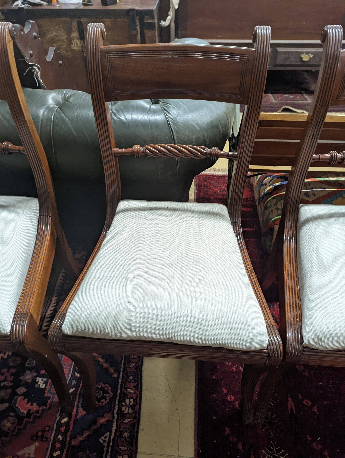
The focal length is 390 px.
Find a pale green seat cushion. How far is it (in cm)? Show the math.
Position in the image: (169, 281)
Edge pixels: (87, 273), (252, 288)
Apparent size = sqrt((252 - 87)**2 + (288 - 273)**2) = 166 px
Actual size ~ 37.6 cm
Distance = focal length * actual size / apparent size = 390 * 37.6 / 166 = 88.3 cm
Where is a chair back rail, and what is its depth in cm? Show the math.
Position in the image: (177, 84)
Edge pixels: (91, 88), (262, 92)
Apparent size = sqrt((262 - 91)**2 + (92 - 88)**2) = 171 px
Actual size ~ 41.1 cm
Distance = focal length * actual size / apparent size = 390 * 41.1 / 171 = 93.7 cm
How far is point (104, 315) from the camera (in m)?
0.848
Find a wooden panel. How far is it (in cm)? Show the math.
Position in the image: (177, 73)
Edge pixels: (102, 71), (251, 74)
Apparent size = sqrt((251 - 102)**2 + (74 - 71)**2) = 149 px
Actual size ~ 35.6 cm
Distance = focal length * actual size / apparent size = 390 * 35.6 / 149 = 93.2 cm
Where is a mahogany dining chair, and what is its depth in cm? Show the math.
Position in the image: (172, 243)
Edge pixels: (169, 356), (177, 45)
Apparent size = sqrt((177 - 169)**2 + (356 - 45)**2) = 311 px
Actual size ~ 73.3 cm
Distance = focal length * actual size / apparent size = 390 * 73.3 / 311 = 91.9 cm
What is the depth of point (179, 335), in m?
0.841
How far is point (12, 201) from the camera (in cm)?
109.9
